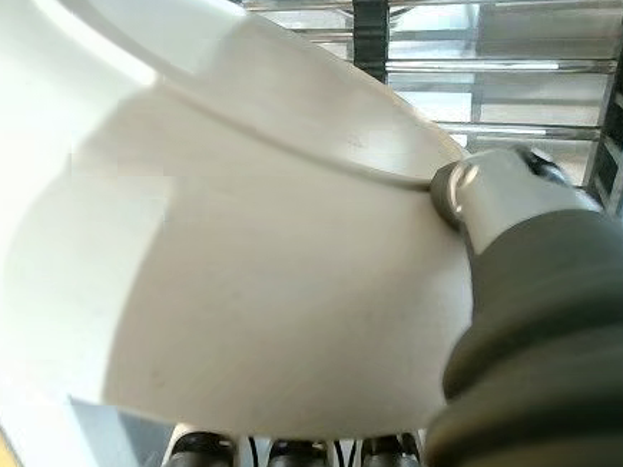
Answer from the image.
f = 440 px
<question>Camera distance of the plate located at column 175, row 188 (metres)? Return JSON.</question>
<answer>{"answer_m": 0.079}</answer>
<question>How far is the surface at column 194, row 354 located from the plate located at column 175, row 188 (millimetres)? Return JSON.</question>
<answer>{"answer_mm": 29}</answer>
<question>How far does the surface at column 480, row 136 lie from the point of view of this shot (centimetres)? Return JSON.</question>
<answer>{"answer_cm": 23.3}</answer>
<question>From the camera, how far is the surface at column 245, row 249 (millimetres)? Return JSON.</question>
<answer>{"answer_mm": 78}</answer>
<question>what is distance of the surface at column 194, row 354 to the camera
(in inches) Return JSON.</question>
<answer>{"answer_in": 2.8}</answer>
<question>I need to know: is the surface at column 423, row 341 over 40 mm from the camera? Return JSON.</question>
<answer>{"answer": true}</answer>
